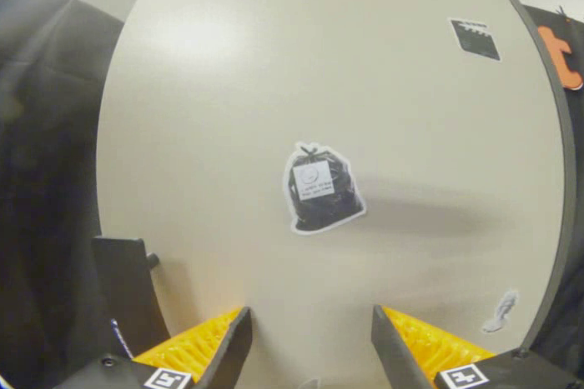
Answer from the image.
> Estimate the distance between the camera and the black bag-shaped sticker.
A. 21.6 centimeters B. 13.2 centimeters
B
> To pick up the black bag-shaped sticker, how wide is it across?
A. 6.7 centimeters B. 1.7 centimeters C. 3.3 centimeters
C
